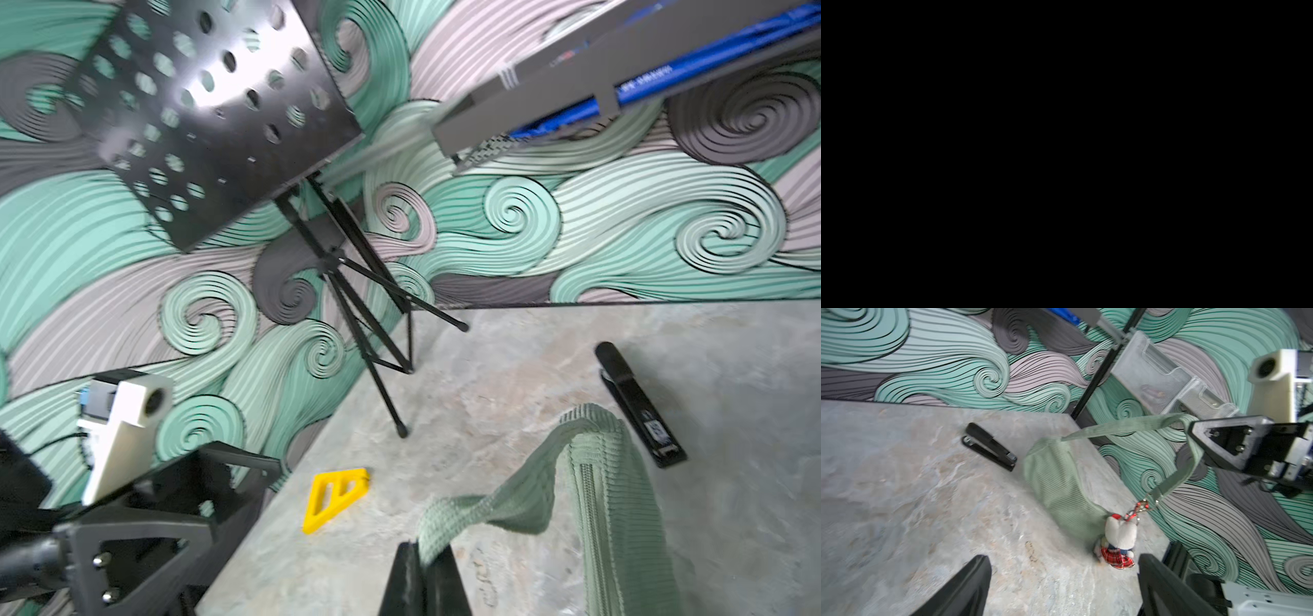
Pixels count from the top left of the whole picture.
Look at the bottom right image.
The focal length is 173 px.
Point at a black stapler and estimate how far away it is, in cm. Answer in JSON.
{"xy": [989, 446], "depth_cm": 45.5}
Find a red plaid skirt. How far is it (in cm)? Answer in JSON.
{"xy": [1117, 557], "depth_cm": 38.0}
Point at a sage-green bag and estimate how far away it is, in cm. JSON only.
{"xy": [1061, 489], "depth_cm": 41.2}
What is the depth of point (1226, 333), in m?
0.538
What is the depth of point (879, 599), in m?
0.238
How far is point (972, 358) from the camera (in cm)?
49.0
